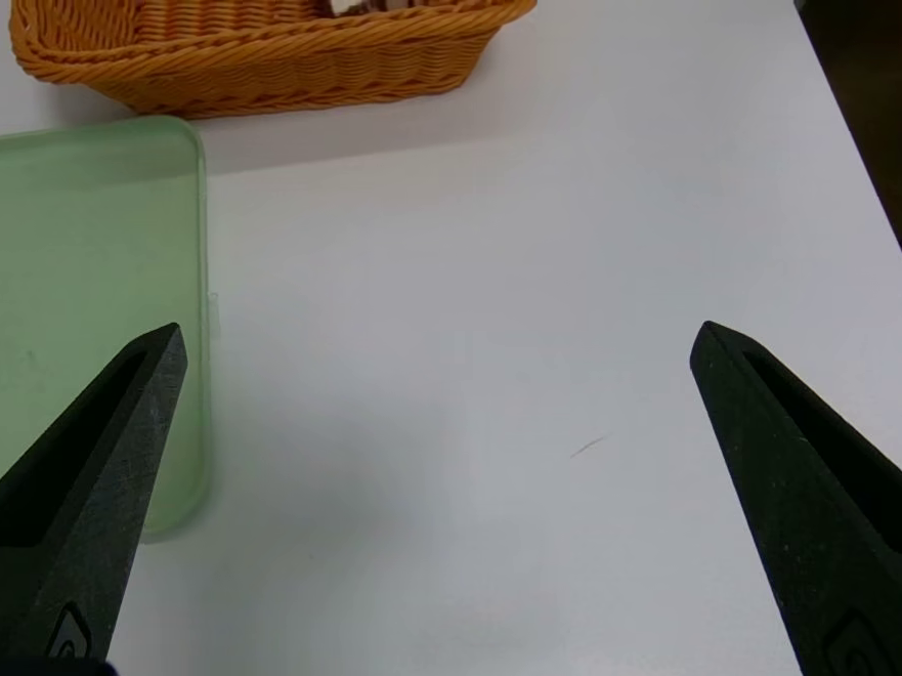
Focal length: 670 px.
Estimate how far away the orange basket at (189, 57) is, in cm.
38.0
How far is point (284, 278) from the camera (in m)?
0.398
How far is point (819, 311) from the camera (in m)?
0.371
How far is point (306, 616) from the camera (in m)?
0.331
